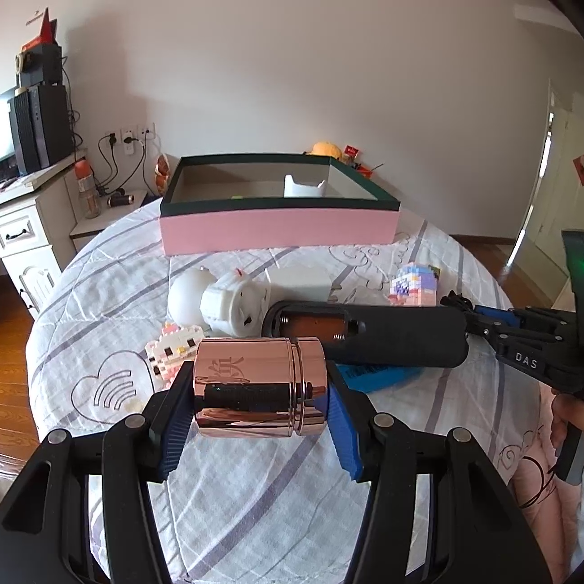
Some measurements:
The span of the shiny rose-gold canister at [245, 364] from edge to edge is 2.0 in.
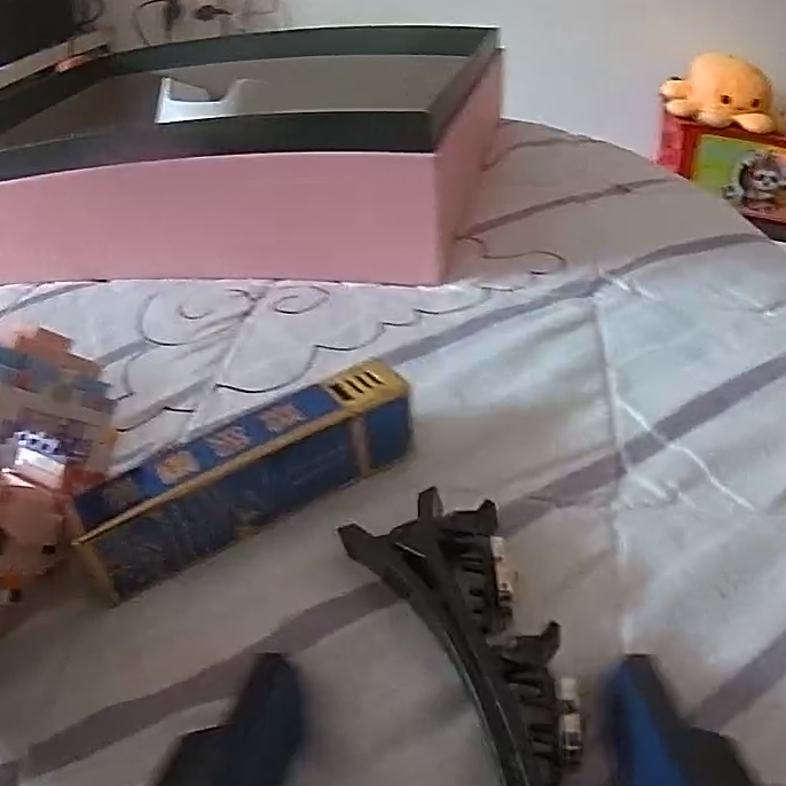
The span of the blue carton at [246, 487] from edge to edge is 0.9 in.
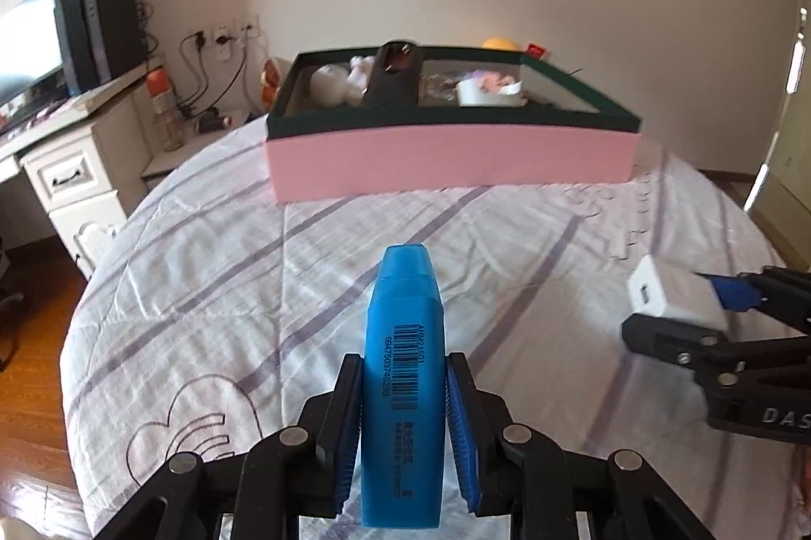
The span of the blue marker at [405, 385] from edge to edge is 0.9 in.
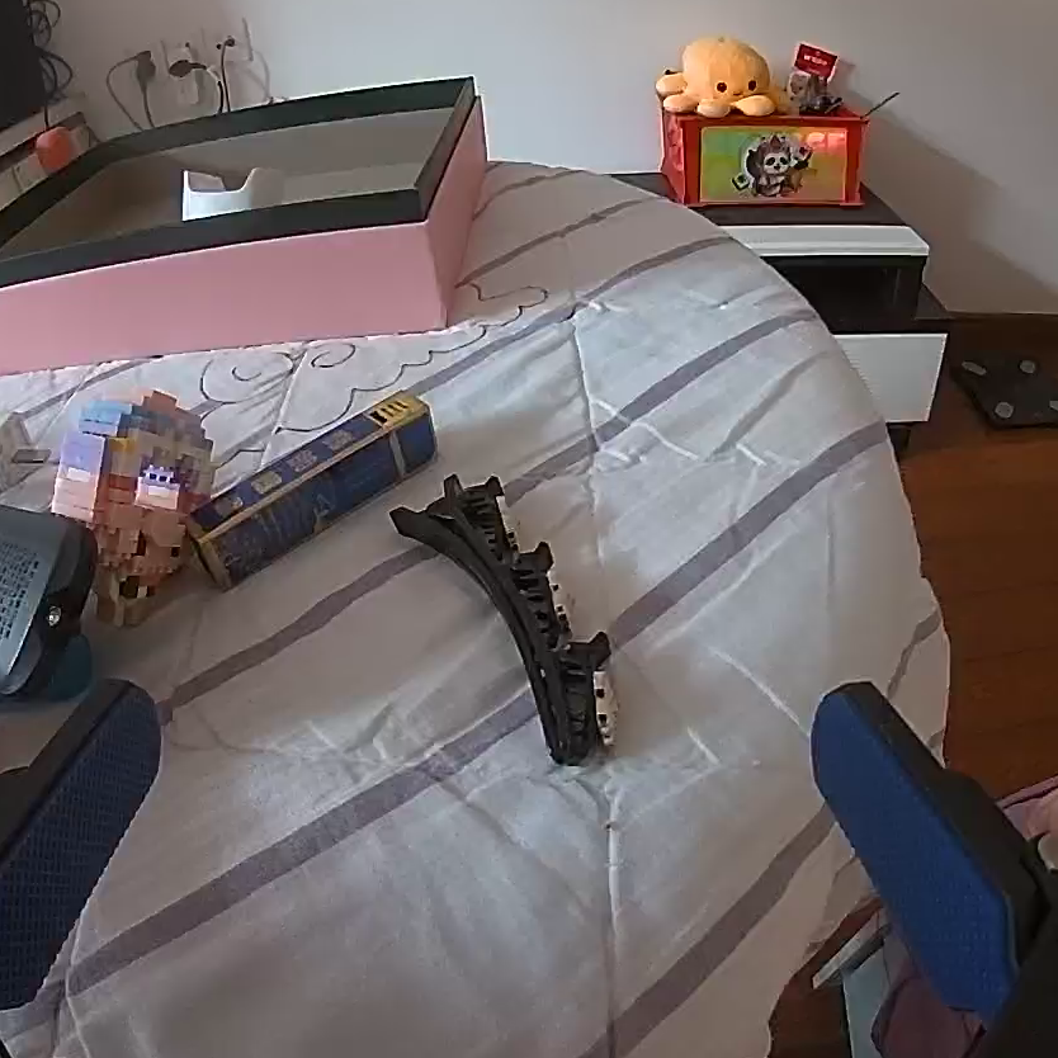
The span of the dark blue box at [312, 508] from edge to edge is 0.9 in.
